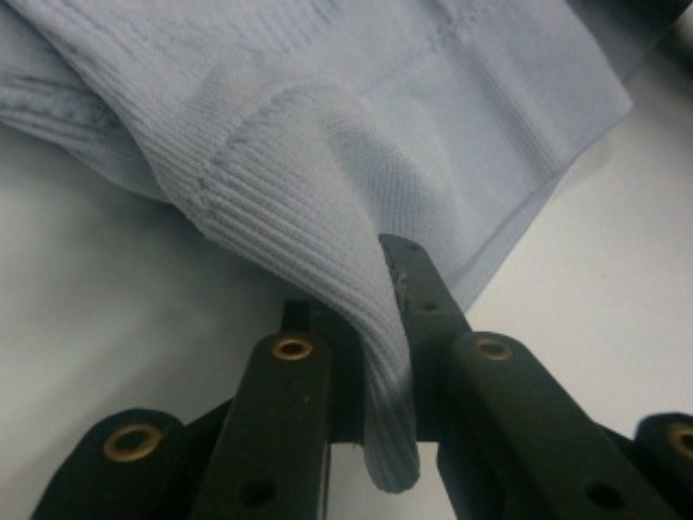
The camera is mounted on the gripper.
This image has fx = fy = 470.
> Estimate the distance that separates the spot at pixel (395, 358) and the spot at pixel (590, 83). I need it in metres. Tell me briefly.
Close to 0.153 meters.
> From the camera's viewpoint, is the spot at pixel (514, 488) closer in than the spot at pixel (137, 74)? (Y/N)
Y.
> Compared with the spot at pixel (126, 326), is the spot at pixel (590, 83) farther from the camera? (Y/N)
Y.
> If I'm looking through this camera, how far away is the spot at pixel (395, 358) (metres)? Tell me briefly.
It's about 0.079 meters away.
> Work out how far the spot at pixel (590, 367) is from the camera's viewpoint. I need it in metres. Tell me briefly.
The camera is 0.141 meters from the spot at pixel (590, 367).
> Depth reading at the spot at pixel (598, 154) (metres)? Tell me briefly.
Maybe 0.183 meters.
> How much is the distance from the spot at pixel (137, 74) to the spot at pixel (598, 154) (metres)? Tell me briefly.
Estimated: 0.165 meters.
